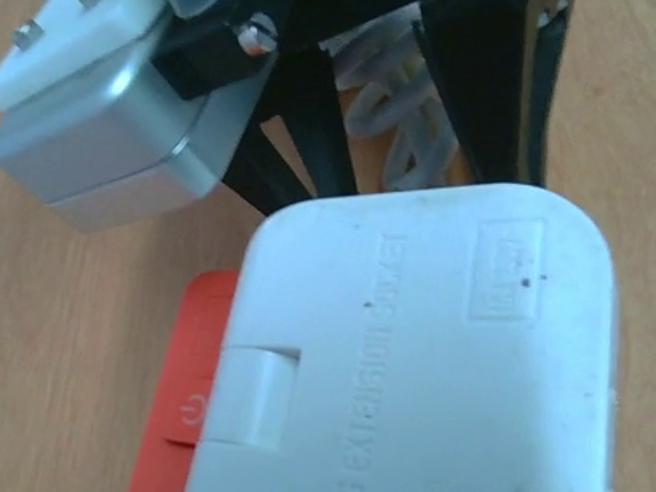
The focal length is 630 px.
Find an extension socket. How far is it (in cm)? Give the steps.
Position in the image: (407, 444)
Edges: (199, 440), (612, 454)
Size in the image = sqrt((612 - 199)^2 + (454 - 440)^2) = 413 px
Physical size ≈ 5.3 cm
Distance from the camera = focal length * physical size / size in the image = 630 * 5.3 / 413 = 8.1 cm
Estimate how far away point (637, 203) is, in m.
0.183
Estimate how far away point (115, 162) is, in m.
0.101
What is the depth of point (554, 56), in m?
0.152
